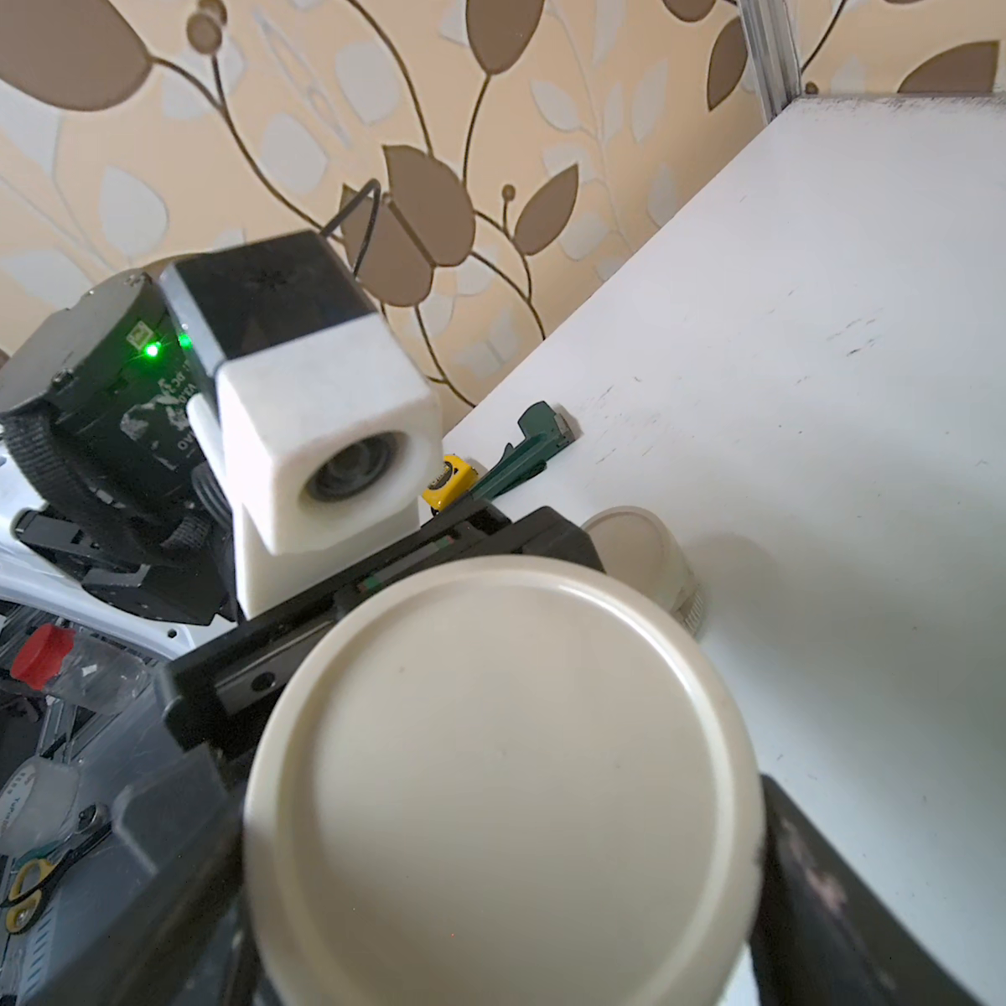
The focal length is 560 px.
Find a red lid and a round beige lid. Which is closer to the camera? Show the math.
Red lid: at (49, 644), depth ≈ 70.6 cm
Round beige lid: at (502, 829), depth ≈ 8.3 cm
Comparison: 8.3 < 70.6
Answer: round beige lid
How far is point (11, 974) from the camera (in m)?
0.604
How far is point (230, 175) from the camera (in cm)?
54.3
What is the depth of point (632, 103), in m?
0.662
